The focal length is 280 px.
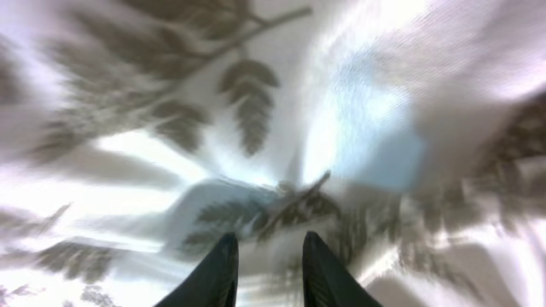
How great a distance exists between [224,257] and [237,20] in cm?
6.1

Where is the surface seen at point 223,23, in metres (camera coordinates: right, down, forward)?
(-0.012, -0.033, 0.070)

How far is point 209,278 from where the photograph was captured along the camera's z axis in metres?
0.063

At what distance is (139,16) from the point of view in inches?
2.75

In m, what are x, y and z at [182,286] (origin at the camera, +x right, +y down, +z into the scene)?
(-0.019, 0.029, 0.060)

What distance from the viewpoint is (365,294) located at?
0.057 m

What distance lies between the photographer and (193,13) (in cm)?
6.9

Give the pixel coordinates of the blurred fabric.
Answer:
[255,111]

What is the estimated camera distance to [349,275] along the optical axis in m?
0.065

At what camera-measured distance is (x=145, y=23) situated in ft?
0.232

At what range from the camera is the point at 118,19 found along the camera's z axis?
70 millimetres

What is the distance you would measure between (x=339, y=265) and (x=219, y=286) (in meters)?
0.030

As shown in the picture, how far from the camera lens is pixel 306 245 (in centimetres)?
8.6
